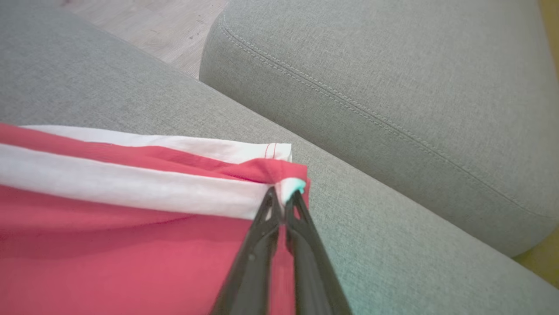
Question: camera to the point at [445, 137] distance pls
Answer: approx. 241 mm

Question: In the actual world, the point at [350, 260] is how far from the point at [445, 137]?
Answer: approx. 203 mm

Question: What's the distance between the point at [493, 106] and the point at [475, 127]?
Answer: approx. 53 mm

